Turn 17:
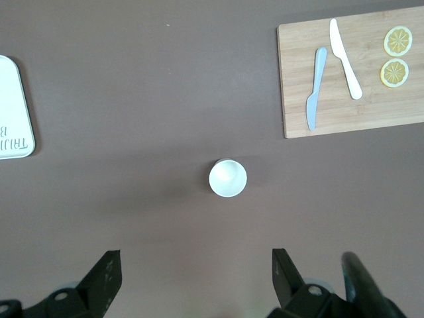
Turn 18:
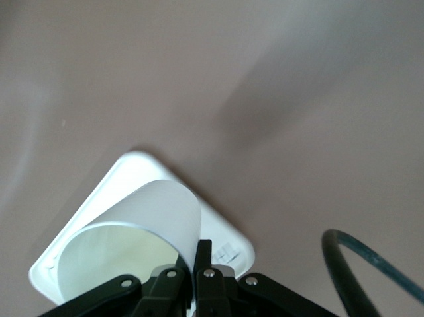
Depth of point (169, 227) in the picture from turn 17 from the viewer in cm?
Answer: 62.4cm
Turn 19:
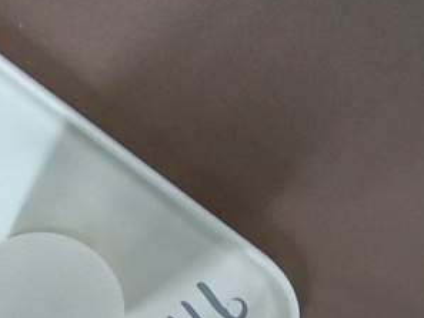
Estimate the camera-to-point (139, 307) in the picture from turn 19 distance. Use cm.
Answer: 21.7cm
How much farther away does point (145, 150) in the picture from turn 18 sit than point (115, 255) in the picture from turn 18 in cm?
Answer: 13.2cm
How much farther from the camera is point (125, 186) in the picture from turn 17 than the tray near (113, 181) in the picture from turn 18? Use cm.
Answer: 27.0cm
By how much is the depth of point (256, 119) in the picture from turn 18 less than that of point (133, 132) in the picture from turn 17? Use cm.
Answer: 29.0cm
